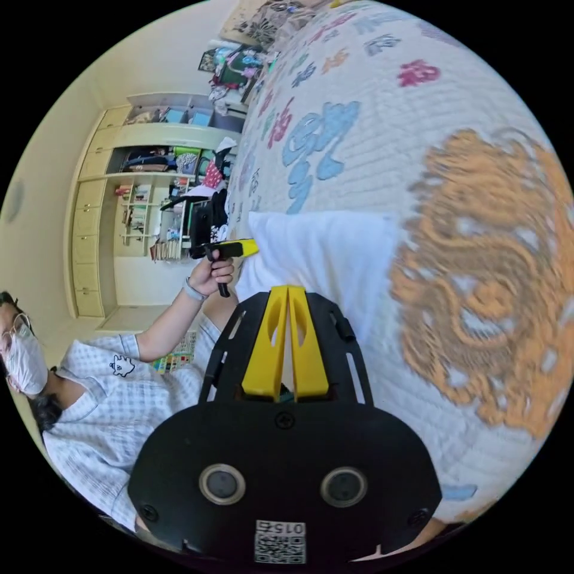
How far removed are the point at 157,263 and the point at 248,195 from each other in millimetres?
2829

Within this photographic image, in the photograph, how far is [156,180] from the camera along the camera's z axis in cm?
170.1

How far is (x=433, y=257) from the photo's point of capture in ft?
0.240

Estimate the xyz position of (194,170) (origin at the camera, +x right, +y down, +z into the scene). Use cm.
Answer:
(-130.9, -172.5, 178.7)

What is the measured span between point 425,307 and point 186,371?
19.01 inches

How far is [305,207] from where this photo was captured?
18.5cm

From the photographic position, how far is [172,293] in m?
2.564

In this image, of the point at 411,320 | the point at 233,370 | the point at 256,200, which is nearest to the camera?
the point at 233,370

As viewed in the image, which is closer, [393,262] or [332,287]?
[393,262]

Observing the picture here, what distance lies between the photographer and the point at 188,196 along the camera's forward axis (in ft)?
3.570

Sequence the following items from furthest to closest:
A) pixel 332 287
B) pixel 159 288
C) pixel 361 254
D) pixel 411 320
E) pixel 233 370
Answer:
pixel 159 288 → pixel 332 287 → pixel 361 254 → pixel 411 320 → pixel 233 370

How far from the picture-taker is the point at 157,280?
7.838 feet

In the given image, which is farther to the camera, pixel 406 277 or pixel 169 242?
pixel 169 242

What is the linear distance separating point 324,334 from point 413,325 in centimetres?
5.9

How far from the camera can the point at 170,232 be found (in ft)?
6.901

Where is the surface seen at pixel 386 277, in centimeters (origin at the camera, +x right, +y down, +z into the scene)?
(6.8, -1.0, 10.2)

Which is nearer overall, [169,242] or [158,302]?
[169,242]

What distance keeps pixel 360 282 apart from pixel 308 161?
170 mm

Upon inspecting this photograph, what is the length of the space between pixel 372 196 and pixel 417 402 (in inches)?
5.89

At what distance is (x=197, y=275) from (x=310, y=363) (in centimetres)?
33.7

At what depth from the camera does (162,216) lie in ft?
6.817

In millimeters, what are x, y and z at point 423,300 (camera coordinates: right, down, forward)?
(81, 5, 80)

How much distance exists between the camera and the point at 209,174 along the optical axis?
106.6 centimetres
